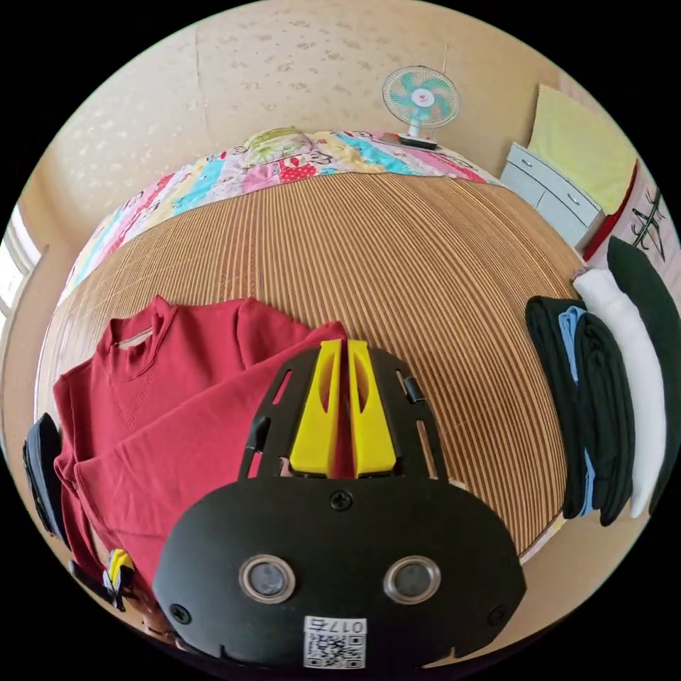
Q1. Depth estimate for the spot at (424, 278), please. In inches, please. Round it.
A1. The camera is separated from the spot at (424, 278) by 10 inches.

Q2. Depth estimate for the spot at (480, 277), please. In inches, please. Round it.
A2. The camera is separated from the spot at (480, 277) by 11 inches.

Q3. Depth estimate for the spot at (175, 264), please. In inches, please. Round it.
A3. The camera is separated from the spot at (175, 264) by 11 inches.

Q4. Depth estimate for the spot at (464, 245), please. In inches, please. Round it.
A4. The camera is separated from the spot at (464, 245) by 12 inches.

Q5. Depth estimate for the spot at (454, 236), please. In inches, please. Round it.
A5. The camera is separated from the spot at (454, 236) by 12 inches.

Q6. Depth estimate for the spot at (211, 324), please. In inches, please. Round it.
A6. The camera is separated from the spot at (211, 324) by 9 inches.

